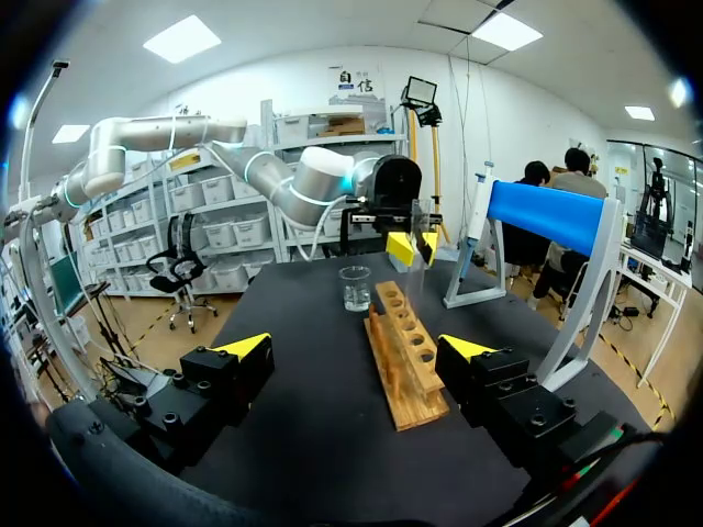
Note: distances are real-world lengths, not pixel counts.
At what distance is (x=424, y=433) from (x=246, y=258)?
228.9cm

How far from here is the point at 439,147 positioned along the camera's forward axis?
2.24 metres

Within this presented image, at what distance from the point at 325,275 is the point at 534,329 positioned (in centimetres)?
57.0

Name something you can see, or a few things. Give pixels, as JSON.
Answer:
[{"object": "rack", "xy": [406, 362]}, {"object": "beaker", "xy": [356, 288]}]

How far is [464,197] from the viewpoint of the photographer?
2.44m

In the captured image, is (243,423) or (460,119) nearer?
(243,423)

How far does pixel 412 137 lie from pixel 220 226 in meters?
1.81

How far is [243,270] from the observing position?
204.4 centimetres

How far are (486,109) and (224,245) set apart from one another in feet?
10.87

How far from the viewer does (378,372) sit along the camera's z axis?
32.1 centimetres

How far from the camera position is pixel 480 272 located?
1.970 ft

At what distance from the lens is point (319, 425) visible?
0.770 feet

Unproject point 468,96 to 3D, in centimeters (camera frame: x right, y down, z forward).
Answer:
(134.9, -194.0, 204.4)

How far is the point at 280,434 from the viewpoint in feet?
0.72

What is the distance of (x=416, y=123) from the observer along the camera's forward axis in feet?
6.97

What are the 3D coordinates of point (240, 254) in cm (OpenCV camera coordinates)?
(-125.0, -3.5, 228.0)

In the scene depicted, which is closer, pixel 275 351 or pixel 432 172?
pixel 275 351

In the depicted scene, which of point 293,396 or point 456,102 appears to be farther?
point 456,102
